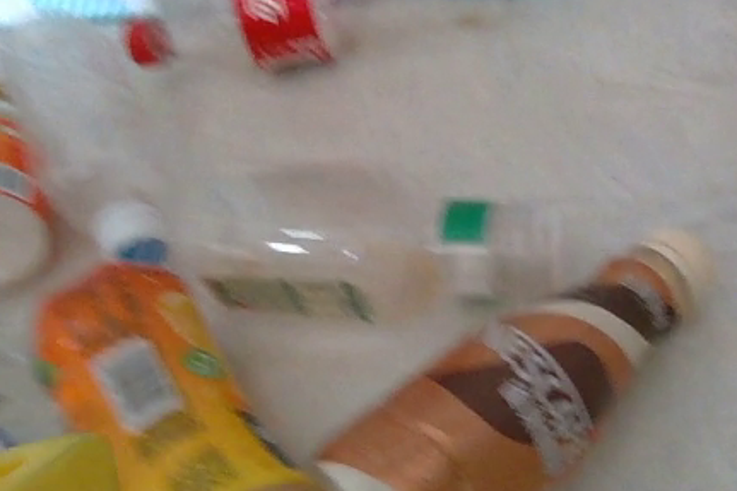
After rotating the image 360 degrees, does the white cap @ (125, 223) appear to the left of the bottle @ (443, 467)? yes
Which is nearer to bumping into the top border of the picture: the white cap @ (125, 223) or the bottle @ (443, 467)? the white cap
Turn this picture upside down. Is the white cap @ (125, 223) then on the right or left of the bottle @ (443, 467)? right
